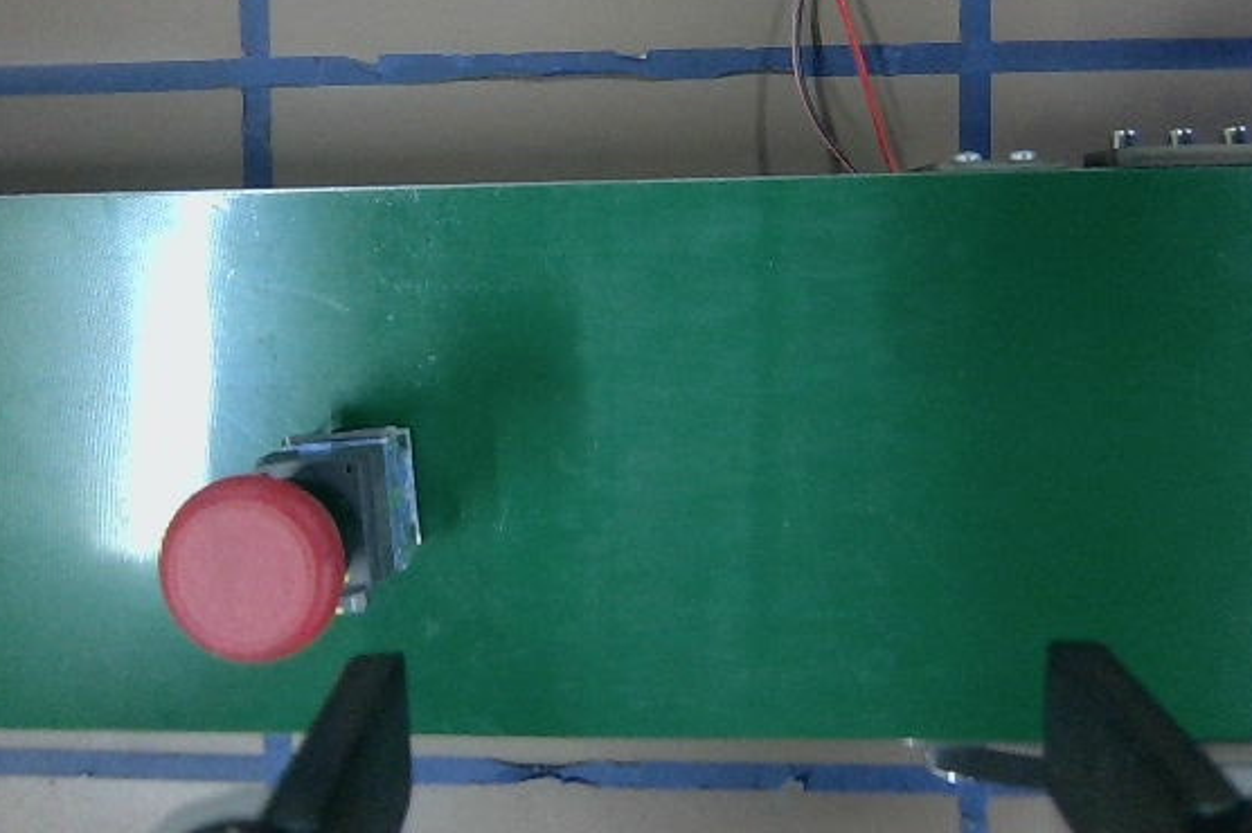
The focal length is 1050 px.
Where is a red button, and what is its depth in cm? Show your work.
Pixel: (255, 563)
Edges: (252, 476), (252, 660)
Apparent span = 660 - 476 = 184 px
Physical span: about 3.9 cm
Depth = focal length * physical span / apparent span = 1050 * 3.9 / 184 = 22.3 cm
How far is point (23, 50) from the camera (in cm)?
35.3
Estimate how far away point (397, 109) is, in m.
0.347
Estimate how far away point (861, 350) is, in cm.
27.3
